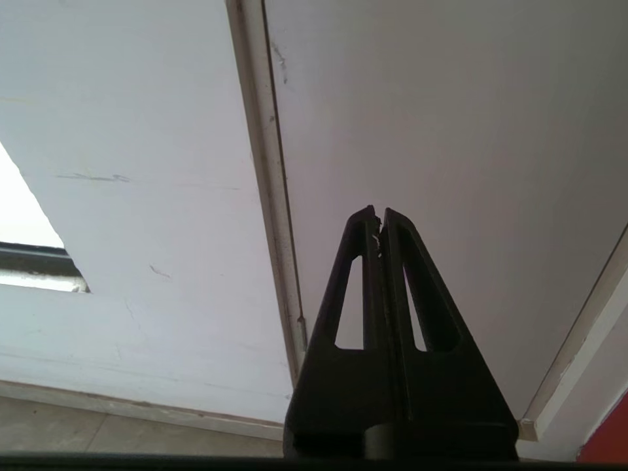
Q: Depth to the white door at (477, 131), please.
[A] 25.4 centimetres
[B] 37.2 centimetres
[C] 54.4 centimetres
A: [C] 54.4 centimetres
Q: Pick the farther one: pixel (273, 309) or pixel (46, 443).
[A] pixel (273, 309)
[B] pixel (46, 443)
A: [B] pixel (46, 443)
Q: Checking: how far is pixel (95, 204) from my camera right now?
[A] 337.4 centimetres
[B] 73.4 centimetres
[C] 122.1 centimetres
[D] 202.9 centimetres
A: [B] 73.4 centimetres
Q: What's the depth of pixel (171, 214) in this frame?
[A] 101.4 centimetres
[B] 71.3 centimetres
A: [B] 71.3 centimetres
